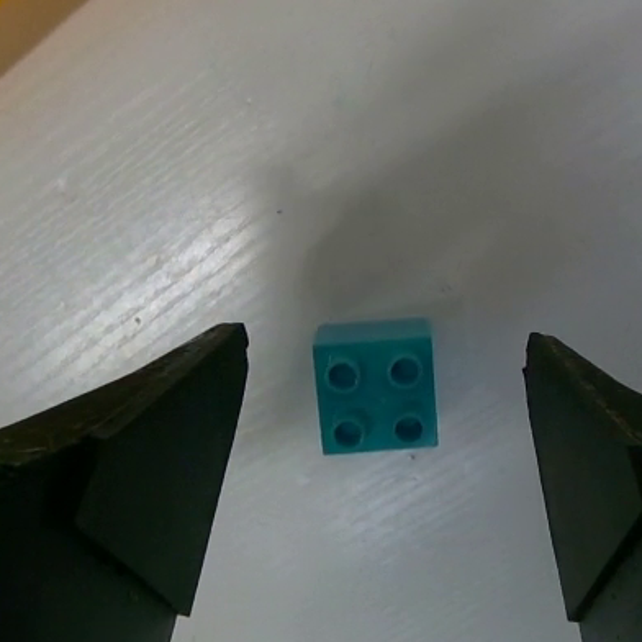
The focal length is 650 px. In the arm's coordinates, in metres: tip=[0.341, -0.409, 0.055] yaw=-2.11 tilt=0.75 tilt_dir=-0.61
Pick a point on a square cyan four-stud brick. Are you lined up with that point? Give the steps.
Square cyan four-stud brick: pixel (374, 393)
Going straight down, the gripper lands at: (380, 328)
Gap right in the picture ≈ -0.001 m
Gap up in the picture ≈ -0.017 m
Picture right, in the arm's axes = (cos(yaw), sin(yaw)) = (cos(-2.11), sin(-2.11)) = (-0.513, -0.858)
Picture up, in the arm's axes = (-sin(yaw), cos(yaw)) = (0.858, -0.513)
Move = gap right × picture right + gap up × picture up = -0.001 × (-0.513, -0.858) + (-0.017) × (0.858, -0.513) = (-0.014, 0.010) m
Goal = tip + move = (0.341, -0.409) + (-0.014, 0.010) = (0.327, -0.399) m
Length of the move = √((-0.014)² + 0.010²) = 0.017 m
Lined up (within 0.02 m)? 0.017 < 0.02, so yes
